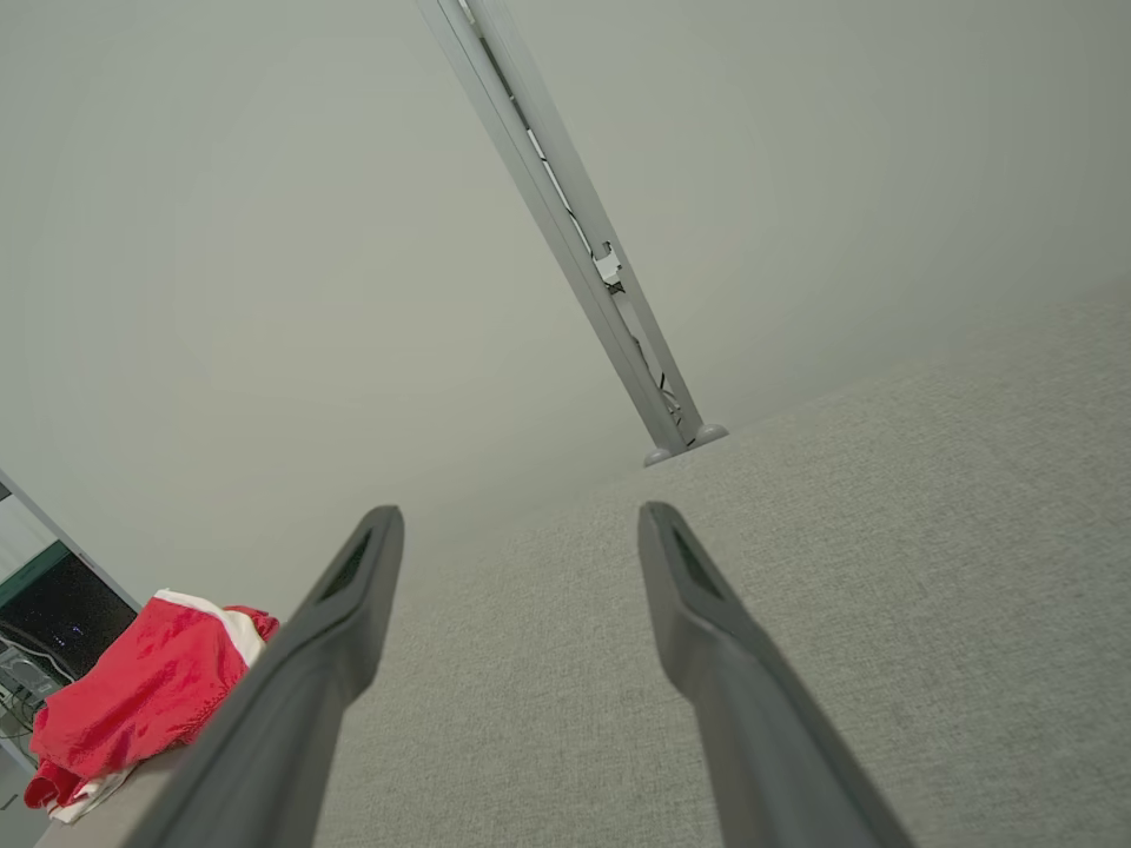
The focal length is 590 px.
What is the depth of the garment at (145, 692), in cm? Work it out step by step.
Physical size ≈ 23.5 cm
Opposite edges: (29, 806), (237, 605)
Size in the image = √((237 - 29)² + (806 - 605)²) = 289 px
Depth = focal length × physical size / size in the image = 590 × 23.5 / 289 = 48.0 cm
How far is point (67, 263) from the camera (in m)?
0.755
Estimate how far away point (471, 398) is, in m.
0.760
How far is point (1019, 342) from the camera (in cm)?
35.4
